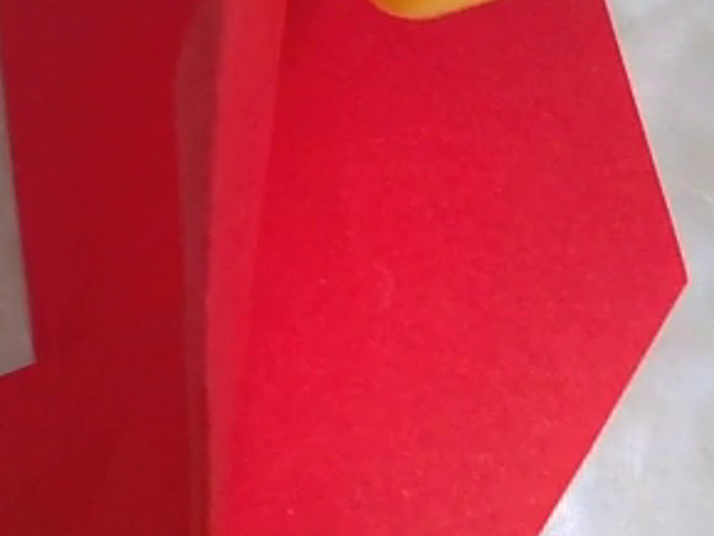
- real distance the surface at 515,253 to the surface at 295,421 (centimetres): 4.2
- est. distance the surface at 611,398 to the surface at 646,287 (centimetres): 1.8
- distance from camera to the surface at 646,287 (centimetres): 15.5
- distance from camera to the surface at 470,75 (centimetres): 15.2
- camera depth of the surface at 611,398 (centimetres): 14.9
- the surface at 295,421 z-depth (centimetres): 13.2
